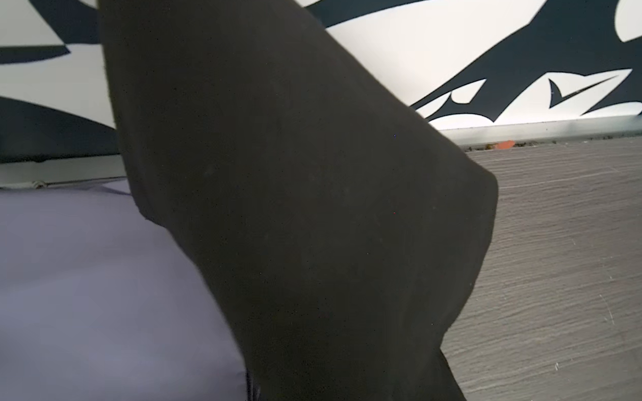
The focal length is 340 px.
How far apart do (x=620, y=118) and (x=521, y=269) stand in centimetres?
26.8

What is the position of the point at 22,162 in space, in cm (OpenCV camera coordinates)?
(-27.4, -3.3, 33.2)

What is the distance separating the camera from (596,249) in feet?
1.166

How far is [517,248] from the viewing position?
0.347 m

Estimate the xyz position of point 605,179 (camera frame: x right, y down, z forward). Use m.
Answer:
(0.336, -0.024, 0.383)

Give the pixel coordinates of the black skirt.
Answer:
(294, 222)

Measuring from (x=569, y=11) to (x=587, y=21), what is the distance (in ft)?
0.096

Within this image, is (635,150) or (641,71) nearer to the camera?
(641,71)

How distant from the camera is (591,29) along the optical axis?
0.282 meters

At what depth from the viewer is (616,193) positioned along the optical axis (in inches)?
14.94

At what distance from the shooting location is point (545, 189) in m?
0.372

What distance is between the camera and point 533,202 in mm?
366

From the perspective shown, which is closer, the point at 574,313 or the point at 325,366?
the point at 325,366

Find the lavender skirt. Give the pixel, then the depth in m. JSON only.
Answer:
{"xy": [81, 328], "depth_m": 0.254}

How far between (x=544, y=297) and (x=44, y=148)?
1.603 feet

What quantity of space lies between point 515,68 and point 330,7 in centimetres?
19.9

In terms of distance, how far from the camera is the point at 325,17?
235 millimetres

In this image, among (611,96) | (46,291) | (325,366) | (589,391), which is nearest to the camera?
(325,366)

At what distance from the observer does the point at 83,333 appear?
9.93 inches
